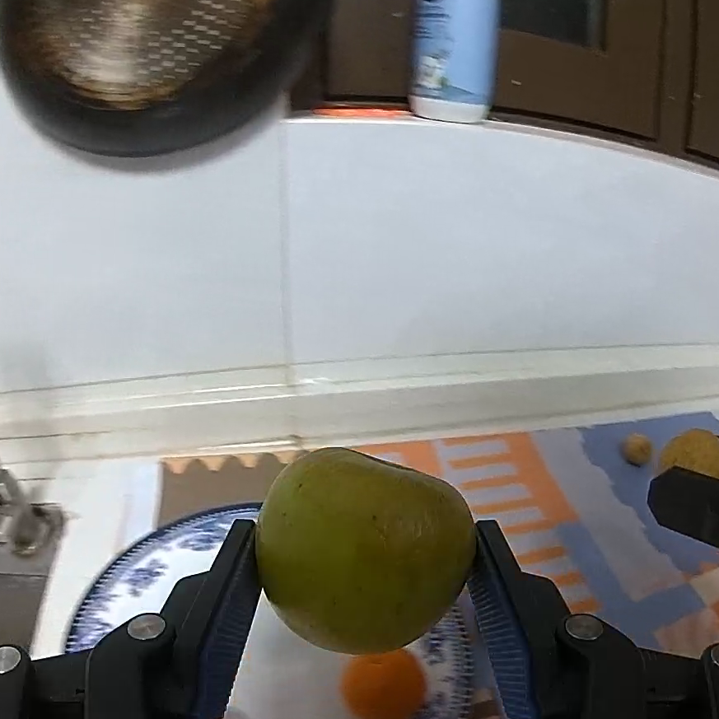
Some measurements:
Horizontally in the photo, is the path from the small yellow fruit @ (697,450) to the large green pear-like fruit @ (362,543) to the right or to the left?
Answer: Left.
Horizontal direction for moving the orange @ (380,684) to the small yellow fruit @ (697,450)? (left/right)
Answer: Right.
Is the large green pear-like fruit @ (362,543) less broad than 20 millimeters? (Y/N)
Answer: N.
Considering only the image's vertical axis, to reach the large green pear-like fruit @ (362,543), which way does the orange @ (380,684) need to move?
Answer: Up.
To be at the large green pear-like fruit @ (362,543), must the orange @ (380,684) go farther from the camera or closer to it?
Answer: Closer.
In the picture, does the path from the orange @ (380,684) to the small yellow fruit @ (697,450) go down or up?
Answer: Up.
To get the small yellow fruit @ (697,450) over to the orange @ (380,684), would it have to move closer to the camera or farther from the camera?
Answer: Farther.
